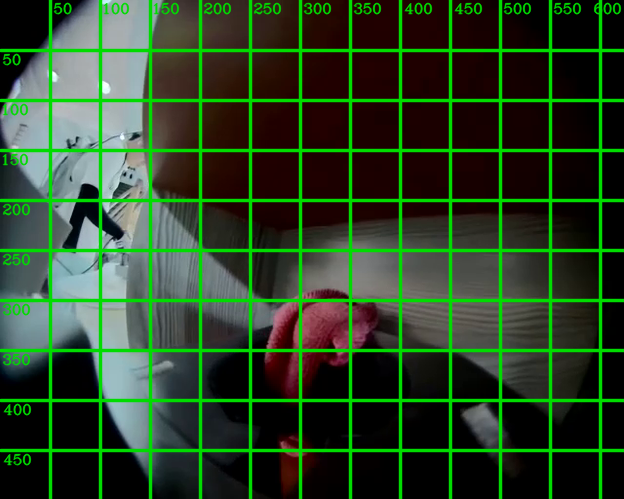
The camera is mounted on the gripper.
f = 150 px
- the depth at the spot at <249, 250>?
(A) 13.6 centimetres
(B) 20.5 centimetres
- A
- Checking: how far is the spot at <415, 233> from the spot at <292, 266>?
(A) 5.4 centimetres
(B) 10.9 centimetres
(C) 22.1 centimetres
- B
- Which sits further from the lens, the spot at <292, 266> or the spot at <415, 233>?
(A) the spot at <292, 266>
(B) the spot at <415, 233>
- A
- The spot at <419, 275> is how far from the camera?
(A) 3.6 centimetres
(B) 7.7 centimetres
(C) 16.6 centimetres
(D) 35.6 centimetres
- B
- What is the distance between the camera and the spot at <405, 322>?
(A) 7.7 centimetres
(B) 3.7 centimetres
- A
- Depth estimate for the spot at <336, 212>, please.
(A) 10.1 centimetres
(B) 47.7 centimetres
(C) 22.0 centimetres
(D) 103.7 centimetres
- A
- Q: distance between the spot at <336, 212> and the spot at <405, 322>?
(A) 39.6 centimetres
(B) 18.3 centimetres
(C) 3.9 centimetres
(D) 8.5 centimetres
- D
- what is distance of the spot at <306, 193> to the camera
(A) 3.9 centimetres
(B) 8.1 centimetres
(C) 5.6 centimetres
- B
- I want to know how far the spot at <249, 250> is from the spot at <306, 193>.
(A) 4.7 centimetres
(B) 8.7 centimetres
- B
